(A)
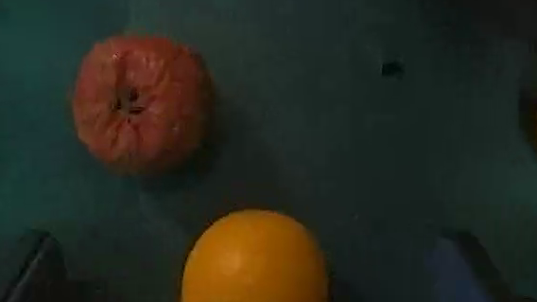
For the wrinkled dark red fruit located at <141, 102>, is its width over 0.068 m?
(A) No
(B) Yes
(A)
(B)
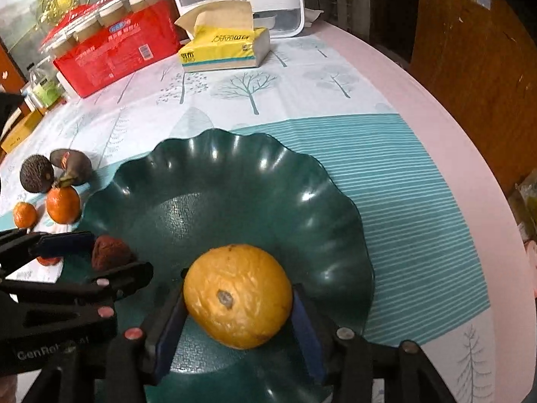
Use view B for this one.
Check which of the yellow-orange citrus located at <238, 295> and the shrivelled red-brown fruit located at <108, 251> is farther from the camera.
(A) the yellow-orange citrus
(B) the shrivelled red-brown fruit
(B)
